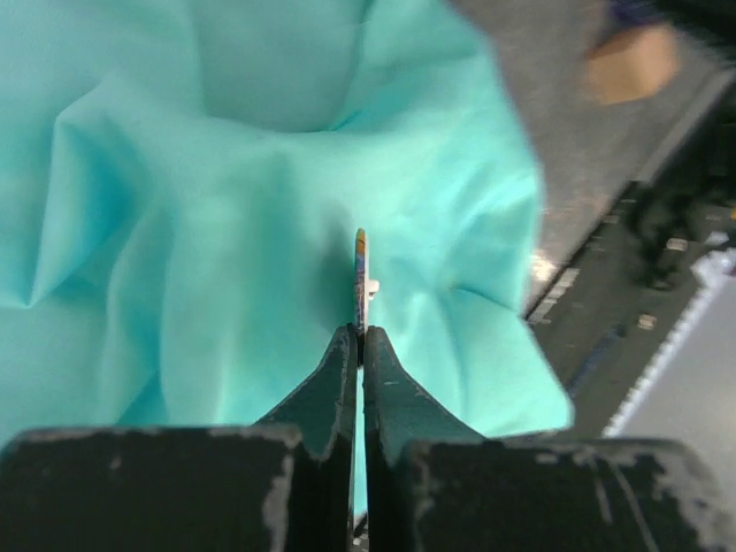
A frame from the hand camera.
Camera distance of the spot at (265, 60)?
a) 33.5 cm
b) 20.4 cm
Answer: b
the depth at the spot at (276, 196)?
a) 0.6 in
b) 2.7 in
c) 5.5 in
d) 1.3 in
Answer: c
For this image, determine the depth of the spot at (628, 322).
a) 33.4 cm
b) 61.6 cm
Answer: a
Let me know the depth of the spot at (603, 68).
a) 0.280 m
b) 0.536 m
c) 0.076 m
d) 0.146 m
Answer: a
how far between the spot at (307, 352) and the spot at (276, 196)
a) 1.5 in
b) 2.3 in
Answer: b
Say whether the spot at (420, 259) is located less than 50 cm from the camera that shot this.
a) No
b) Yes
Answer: b
